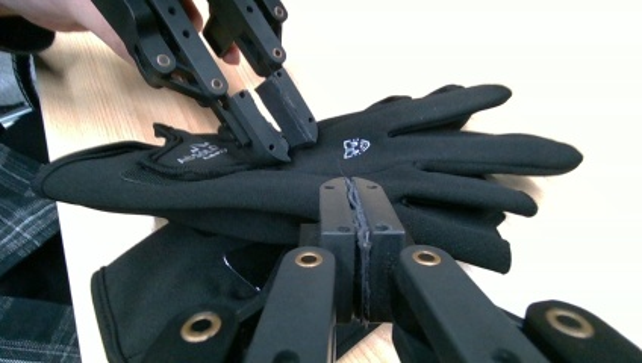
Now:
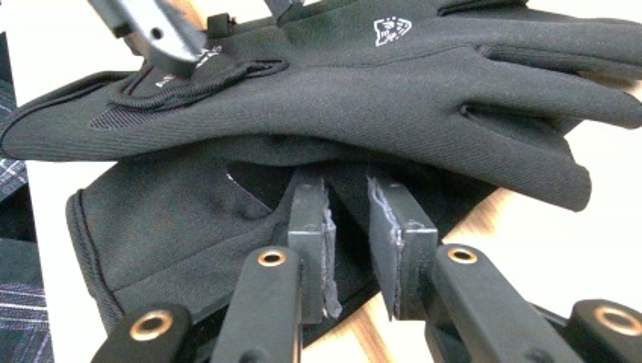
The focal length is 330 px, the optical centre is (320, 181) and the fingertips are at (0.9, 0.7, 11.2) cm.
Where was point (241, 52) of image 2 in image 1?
[240, 156]
